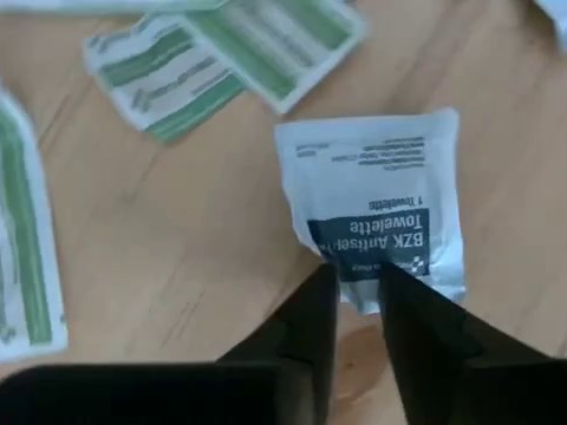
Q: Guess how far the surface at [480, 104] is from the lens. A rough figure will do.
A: 4 in
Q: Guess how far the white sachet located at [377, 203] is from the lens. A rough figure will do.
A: 4 in
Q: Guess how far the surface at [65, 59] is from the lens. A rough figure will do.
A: 4 in
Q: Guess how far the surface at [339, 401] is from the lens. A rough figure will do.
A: 4 in
